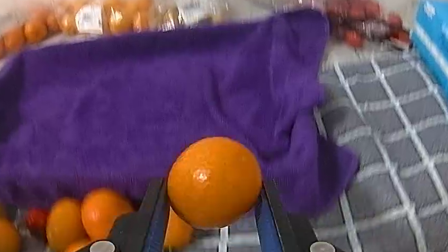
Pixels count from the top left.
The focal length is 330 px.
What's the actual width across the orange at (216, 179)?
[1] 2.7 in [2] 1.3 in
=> 2
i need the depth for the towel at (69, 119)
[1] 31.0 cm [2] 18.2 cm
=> 1
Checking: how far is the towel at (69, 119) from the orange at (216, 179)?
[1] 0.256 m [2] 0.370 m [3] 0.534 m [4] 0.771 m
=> 1
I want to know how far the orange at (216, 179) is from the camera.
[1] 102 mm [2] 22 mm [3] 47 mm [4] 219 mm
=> 1
